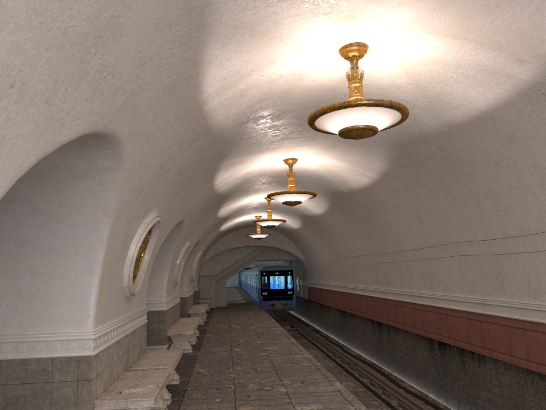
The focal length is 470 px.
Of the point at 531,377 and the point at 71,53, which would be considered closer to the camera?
the point at 71,53

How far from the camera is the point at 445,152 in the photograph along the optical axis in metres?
6.83

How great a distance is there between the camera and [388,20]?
434cm

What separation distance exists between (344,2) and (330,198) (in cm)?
876

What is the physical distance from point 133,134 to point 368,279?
11.1 meters

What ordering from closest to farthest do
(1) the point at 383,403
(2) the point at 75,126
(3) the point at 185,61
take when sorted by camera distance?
(2) the point at 75,126 < (3) the point at 185,61 < (1) the point at 383,403

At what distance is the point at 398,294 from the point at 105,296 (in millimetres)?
8118

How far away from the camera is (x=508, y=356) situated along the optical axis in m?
7.12

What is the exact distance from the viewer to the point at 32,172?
14.1 feet

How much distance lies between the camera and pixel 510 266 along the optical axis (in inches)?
273

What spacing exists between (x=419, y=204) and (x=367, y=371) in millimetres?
5513

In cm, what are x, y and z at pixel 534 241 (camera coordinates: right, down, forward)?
(347, 48, 627)

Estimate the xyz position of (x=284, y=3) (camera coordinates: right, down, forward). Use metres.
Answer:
(0.09, -1.59, 3.74)

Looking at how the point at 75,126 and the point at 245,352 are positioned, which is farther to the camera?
the point at 245,352

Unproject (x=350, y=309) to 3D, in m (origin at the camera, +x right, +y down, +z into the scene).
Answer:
(2.65, 3.56, 16.15)

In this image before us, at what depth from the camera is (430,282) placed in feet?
32.0

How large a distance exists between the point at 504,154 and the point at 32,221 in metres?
5.44

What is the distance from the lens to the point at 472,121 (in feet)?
18.9

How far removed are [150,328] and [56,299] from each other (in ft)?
19.9

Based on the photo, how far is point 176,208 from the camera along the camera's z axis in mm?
8076

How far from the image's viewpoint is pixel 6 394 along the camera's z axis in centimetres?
470

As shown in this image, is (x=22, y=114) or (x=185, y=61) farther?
(x=185, y=61)

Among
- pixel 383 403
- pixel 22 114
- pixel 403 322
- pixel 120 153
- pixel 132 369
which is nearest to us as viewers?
pixel 22 114
